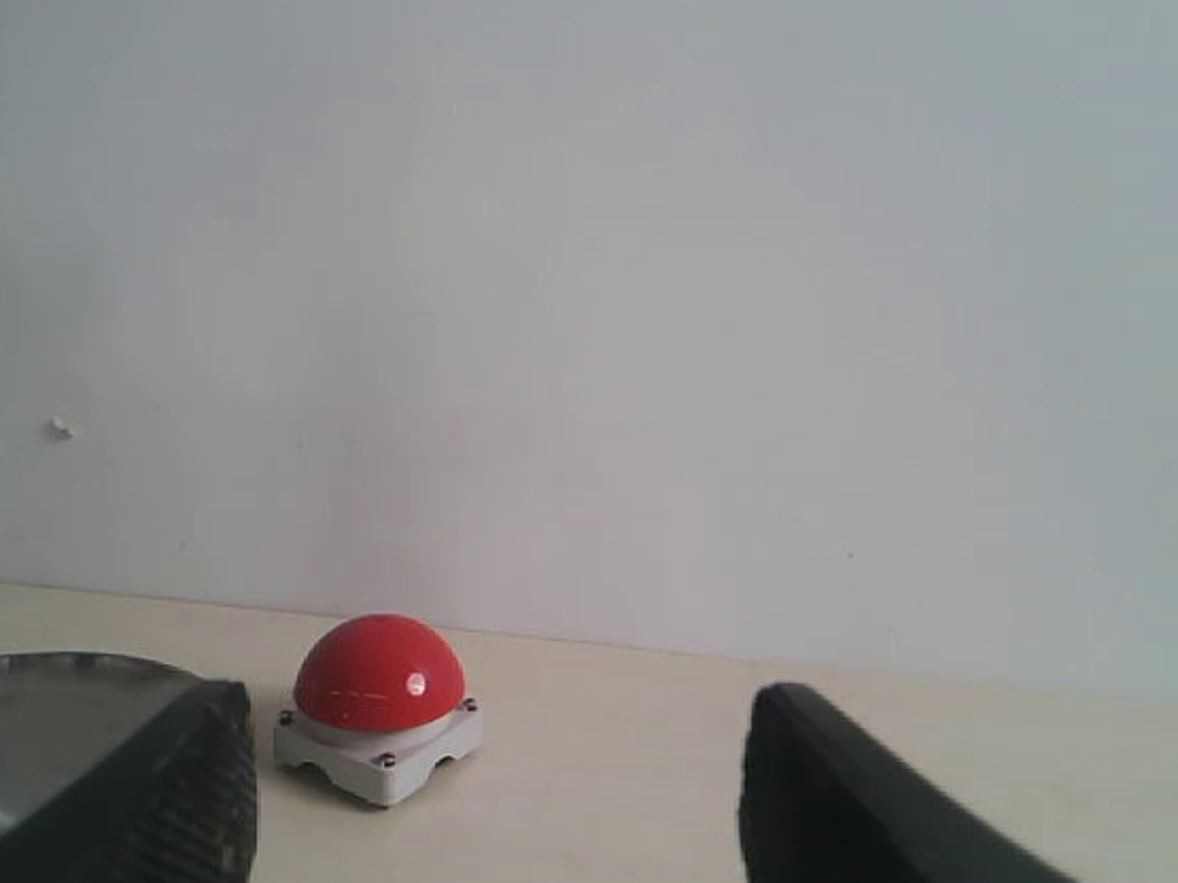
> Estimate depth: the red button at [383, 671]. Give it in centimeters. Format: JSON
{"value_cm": 52.7}
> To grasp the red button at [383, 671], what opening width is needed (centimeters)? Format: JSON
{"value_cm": 8.4}
